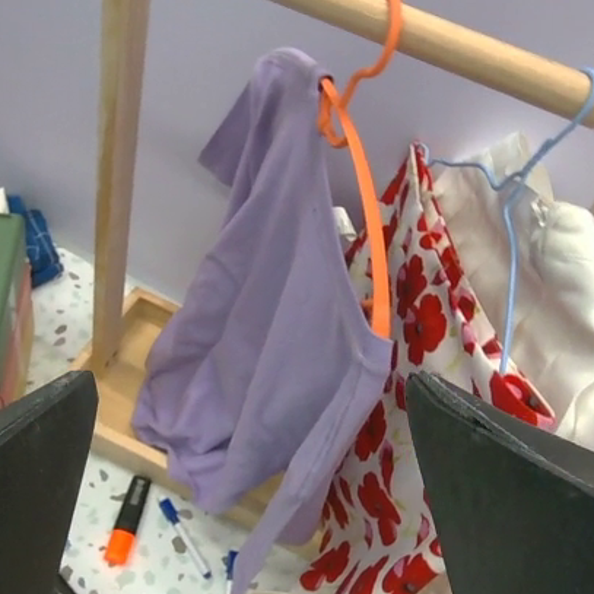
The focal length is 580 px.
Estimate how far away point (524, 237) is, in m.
0.393
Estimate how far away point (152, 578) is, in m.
0.647
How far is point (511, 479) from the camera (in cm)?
8.7
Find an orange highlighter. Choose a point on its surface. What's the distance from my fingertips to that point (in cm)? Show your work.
Where the fingertips would meet: at (248, 378), depth ~ 14.9 cm
Orange highlighter: at (120, 545), depth ~ 65.3 cm
Forward = object depth - fingertip depth = 65.3 - 14.9 = 50.4 cm
Right of the fingertips ~ -15.1 cm
Down from the fingertips ~ 25.1 cm
Distance = sqrt(forward**2 + right**2 + down**2) = sqrt(50.4**2 + (-15.1)**2 + 25.1**2) = 58.3 cm
